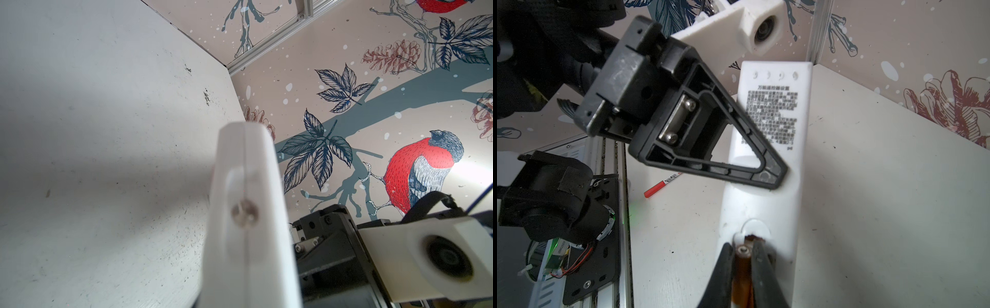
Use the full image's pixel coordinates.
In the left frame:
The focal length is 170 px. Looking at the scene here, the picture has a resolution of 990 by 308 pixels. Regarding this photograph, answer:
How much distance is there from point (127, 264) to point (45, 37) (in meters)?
0.30

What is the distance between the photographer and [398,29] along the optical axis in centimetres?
62.1

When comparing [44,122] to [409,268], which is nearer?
[409,268]

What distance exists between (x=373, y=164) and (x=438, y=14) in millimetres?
503

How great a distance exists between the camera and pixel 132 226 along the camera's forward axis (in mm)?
243

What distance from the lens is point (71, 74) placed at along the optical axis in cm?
24.3

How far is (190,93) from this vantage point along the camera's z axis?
48.9 centimetres

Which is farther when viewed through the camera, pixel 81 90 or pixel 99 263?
pixel 81 90

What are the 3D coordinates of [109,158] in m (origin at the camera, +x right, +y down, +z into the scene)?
(-0.195, 0.012, 0.248)

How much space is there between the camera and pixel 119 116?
0.28m

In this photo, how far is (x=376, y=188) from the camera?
2.188ft

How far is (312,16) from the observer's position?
72.4 cm

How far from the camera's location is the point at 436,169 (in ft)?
1.94

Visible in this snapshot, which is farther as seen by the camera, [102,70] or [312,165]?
[312,165]

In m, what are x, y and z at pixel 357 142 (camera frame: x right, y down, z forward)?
(0.442, -0.026, 0.685)

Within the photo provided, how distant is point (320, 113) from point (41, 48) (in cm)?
77.7

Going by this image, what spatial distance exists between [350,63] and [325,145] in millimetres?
315
